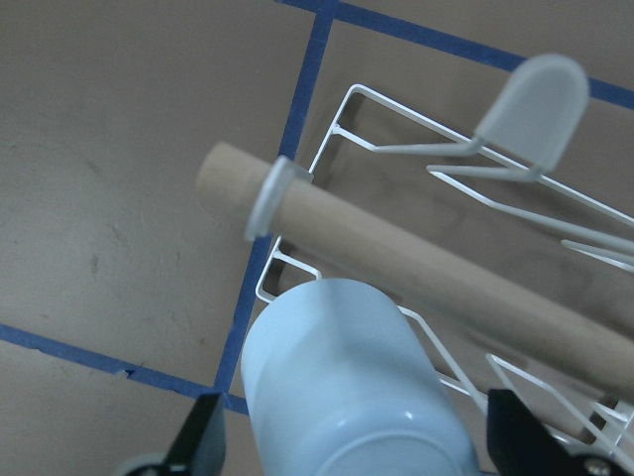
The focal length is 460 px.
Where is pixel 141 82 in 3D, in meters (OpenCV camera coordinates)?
(-0.103, -0.090, 0.266)

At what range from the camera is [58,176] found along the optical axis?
0.894 feet

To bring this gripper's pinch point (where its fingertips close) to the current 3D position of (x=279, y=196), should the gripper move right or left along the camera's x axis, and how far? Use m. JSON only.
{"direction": "left", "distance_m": 0.020}

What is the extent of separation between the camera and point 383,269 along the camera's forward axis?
0.316 feet

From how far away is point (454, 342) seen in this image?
0.898ft

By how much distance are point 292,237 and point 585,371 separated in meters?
0.068

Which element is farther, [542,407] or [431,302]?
[542,407]

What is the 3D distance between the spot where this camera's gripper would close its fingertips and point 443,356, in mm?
131

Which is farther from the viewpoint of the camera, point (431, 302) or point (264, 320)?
point (264, 320)

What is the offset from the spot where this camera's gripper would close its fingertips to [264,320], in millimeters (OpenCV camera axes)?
(-34, -25, 23)

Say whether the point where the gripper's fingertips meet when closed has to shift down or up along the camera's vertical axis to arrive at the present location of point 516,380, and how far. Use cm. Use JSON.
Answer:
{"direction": "down", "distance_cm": 2.7}

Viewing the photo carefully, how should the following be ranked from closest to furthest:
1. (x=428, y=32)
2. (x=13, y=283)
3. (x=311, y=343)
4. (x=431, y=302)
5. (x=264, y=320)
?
1. (x=431, y=302)
2. (x=311, y=343)
3. (x=264, y=320)
4. (x=428, y=32)
5. (x=13, y=283)

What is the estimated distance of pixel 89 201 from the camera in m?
0.273

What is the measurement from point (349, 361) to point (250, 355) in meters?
0.060

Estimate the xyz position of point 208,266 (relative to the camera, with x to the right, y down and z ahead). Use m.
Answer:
(-0.066, 0.017, 0.275)

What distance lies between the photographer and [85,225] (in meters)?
0.275

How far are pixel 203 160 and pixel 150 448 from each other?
182 millimetres

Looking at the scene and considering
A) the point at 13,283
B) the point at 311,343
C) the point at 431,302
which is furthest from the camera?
the point at 13,283

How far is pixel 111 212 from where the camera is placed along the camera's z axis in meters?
0.274

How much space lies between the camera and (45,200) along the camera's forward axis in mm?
274

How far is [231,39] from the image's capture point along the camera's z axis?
262 millimetres

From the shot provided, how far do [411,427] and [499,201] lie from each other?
0.182 m

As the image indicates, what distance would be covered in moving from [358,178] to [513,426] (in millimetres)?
167

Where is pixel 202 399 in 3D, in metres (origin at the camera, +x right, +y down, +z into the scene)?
(-0.036, 0.050, 0.144)

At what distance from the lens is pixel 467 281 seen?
96mm

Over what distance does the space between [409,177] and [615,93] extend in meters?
0.123

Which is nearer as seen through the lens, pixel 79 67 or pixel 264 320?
pixel 264 320
